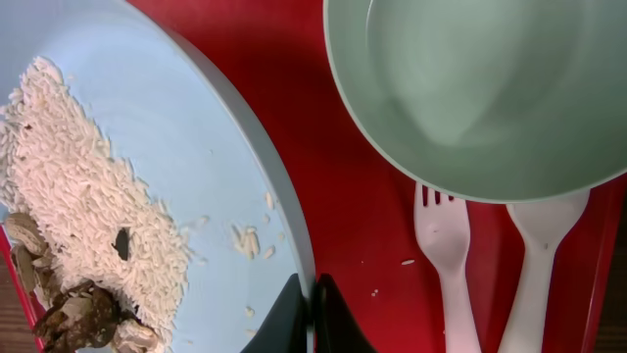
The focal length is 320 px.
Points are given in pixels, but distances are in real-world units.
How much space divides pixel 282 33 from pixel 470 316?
16.8 centimetres

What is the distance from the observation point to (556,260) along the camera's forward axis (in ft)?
0.505

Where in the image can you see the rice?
(68, 186)

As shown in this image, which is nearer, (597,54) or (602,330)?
(597,54)

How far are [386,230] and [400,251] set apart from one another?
0.045 ft

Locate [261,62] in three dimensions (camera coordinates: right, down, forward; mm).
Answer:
(-24, -53, 147)

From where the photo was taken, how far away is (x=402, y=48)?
13.9cm

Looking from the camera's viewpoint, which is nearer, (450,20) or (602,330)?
(450,20)

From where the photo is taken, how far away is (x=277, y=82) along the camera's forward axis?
148 mm

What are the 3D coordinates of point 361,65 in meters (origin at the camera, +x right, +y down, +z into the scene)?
(0.021, -0.048, 0.137)

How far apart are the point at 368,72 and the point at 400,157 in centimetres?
4.9

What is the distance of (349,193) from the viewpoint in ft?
0.521

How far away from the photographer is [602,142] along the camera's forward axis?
4.27 inches

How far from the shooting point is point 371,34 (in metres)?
0.138

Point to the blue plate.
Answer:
(186,157)

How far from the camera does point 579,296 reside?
0.157m

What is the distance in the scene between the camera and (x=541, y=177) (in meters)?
0.110

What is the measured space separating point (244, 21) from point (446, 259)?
147mm
